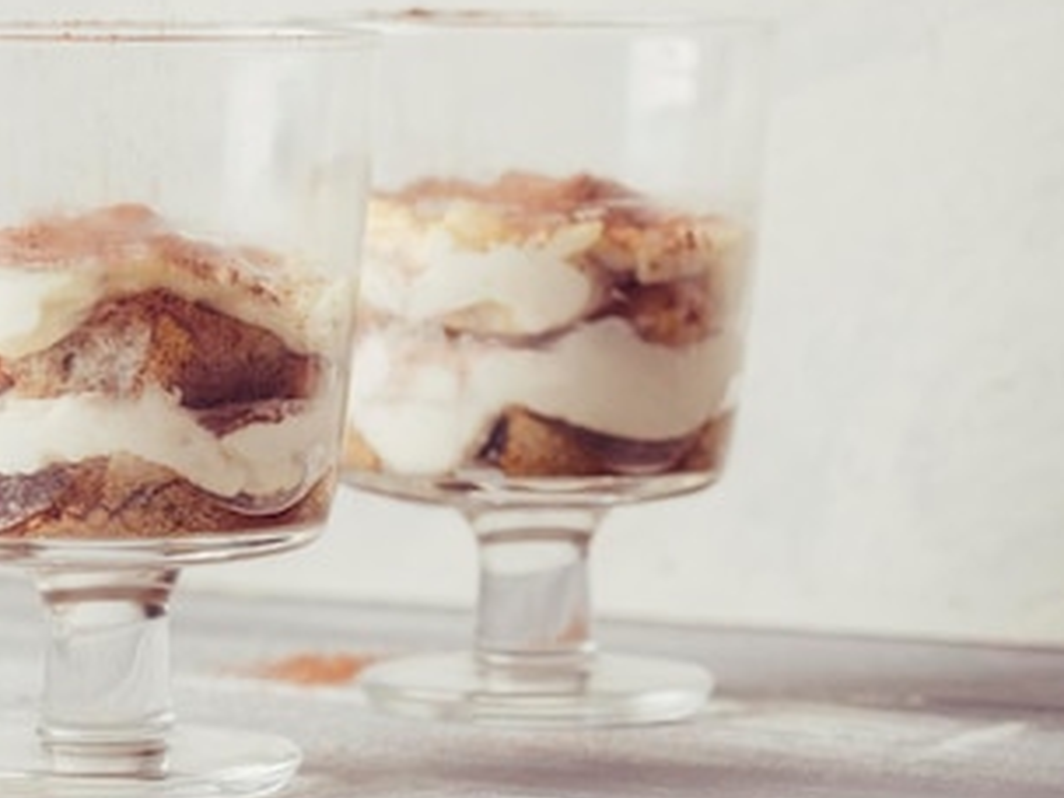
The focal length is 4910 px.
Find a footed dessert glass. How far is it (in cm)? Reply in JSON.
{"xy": [106, 348], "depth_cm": 76.5}
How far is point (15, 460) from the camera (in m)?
0.77
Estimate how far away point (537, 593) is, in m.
0.89
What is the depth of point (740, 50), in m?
0.88
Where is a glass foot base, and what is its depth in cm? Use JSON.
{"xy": [110, 771], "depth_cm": 78.6}
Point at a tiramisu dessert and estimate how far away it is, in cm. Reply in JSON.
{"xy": [99, 383], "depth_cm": 76.5}
